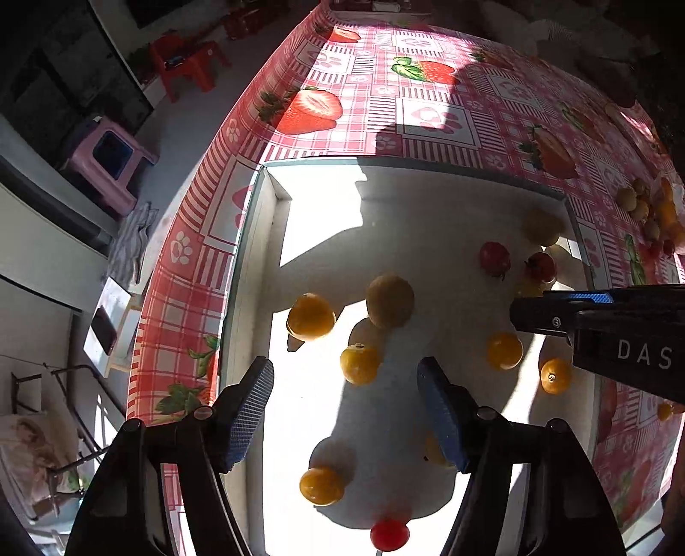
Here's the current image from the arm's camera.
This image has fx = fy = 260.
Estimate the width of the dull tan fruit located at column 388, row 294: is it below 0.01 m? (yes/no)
no
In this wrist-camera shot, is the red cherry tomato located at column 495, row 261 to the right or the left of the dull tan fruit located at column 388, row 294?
right
